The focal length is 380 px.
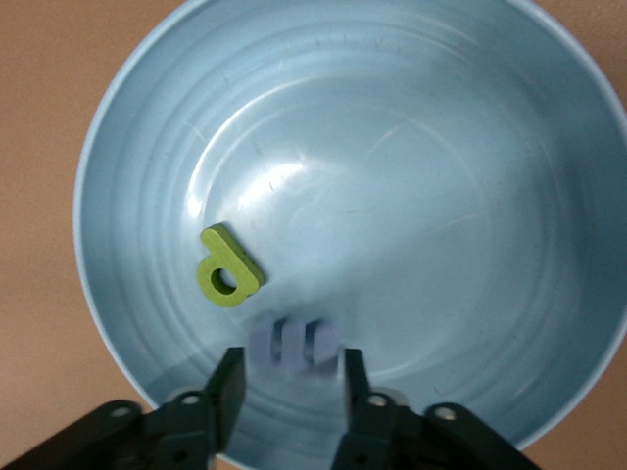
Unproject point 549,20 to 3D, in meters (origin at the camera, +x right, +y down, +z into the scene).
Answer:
(0.065, -0.061, 0.105)

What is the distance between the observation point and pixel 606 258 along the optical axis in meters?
0.13

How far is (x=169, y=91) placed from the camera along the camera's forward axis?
0.14m

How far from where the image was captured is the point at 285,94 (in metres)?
0.14

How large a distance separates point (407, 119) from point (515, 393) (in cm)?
11.6

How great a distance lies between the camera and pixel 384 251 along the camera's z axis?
153 millimetres

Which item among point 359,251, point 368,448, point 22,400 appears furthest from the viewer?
point 22,400

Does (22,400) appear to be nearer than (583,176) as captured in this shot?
No

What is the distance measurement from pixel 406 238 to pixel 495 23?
3.03 inches

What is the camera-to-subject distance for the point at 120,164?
0.14 m

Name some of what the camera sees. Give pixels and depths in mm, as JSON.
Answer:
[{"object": "blurred blue E-like letter", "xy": [294, 346], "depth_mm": 158}, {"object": "plate", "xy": [441, 196], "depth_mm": 145}]

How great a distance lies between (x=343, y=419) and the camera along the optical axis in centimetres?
17.1

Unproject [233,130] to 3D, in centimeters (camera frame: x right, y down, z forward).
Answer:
(-3.2, -4.2, 14.6)

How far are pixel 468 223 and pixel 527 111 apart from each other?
0.143 ft

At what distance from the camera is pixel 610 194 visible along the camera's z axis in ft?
0.40

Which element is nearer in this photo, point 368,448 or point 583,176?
point 368,448

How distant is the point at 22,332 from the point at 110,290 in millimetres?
80

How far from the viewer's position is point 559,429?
17.2cm
